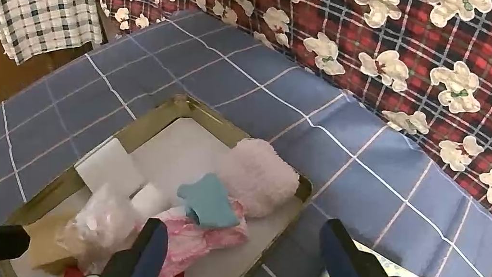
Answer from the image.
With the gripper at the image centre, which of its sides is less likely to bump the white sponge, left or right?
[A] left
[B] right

B

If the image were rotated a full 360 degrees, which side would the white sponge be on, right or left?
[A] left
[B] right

A

